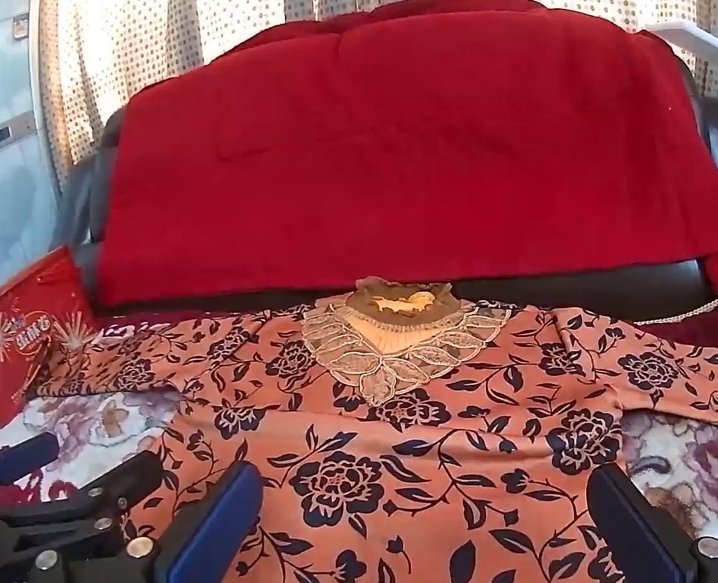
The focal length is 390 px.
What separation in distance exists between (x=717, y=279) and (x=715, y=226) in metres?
0.09

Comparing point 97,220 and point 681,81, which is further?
point 97,220

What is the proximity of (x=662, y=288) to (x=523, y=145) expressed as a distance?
11.95 inches

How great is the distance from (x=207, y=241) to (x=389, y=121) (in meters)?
0.37

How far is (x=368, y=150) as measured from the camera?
59.5 centimetres

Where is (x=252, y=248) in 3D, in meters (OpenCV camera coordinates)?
(-0.181, -0.075, 0.644)

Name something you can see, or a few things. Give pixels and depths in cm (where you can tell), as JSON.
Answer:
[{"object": "red snack tin", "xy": [20, 332]}, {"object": "red quilt", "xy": [414, 153], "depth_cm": 57.8}]

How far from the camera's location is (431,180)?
22.55 inches

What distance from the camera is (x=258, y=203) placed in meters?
0.64

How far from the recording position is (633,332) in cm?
38.3

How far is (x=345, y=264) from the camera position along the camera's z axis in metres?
0.60

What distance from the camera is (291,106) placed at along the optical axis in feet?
2.02

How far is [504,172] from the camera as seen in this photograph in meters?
0.54

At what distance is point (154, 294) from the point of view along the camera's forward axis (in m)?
0.70

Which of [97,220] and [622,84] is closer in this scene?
[622,84]

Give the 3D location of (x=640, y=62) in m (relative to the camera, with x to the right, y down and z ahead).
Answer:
(0.448, -0.418, 0.454)

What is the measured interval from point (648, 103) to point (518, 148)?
0.26 m
